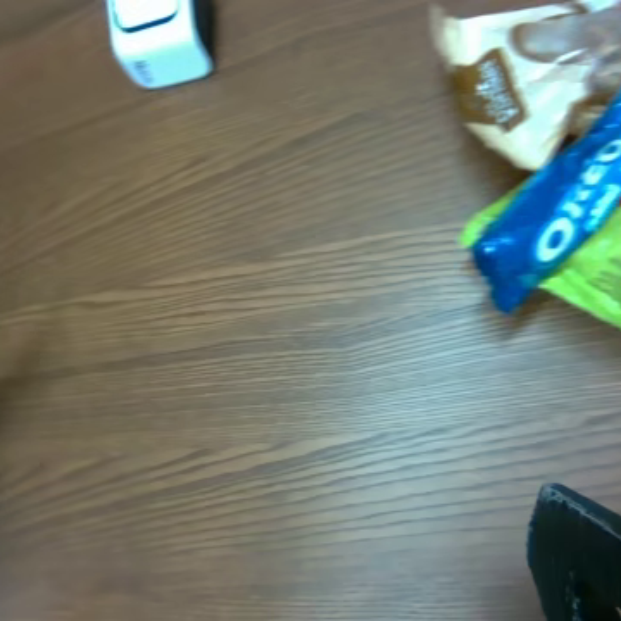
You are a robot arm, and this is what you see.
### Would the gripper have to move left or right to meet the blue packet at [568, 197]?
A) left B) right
B) right

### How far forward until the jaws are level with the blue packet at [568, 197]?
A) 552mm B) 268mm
B) 268mm

